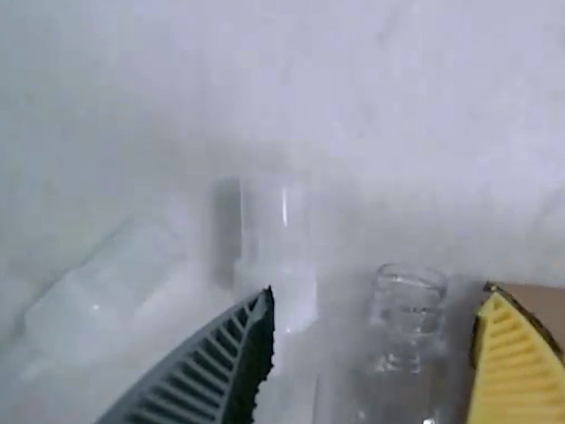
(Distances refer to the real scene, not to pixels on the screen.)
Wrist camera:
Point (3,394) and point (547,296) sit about 16.6 centimeters from each other.
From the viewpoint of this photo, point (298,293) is 14.9 centimeters away.
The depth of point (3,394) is 15.9 centimeters.
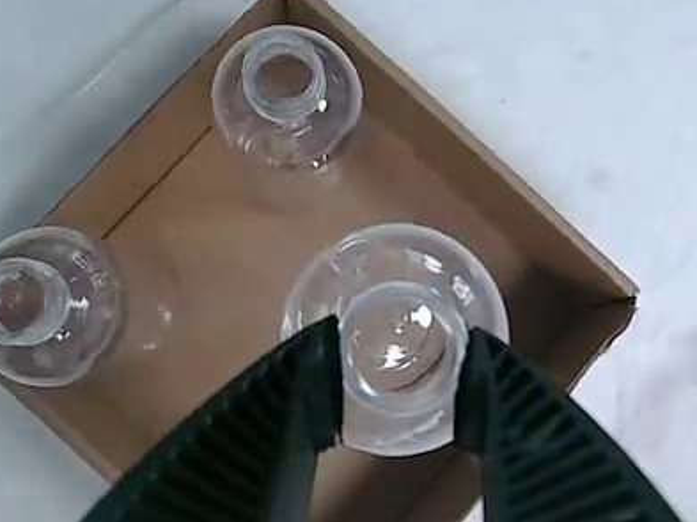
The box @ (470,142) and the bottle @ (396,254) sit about 11.5 centimeters from each other.
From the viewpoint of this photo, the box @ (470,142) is 26.5 centimeters away.
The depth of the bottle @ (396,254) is 16.1 centimeters.
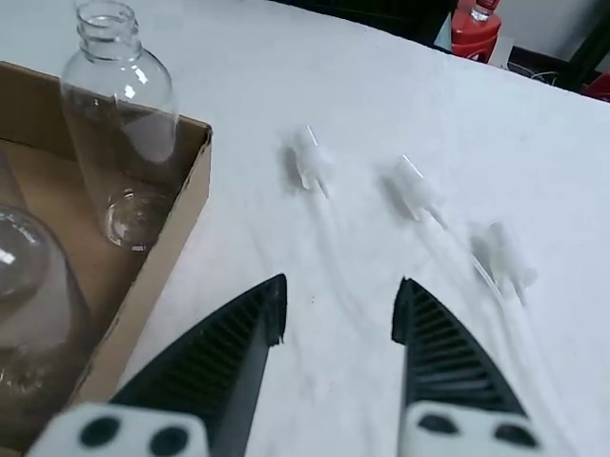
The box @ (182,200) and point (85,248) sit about 6.5 centimeters from each other.
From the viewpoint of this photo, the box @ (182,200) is 19.6 centimeters away.
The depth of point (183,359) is 9.6 centimeters.
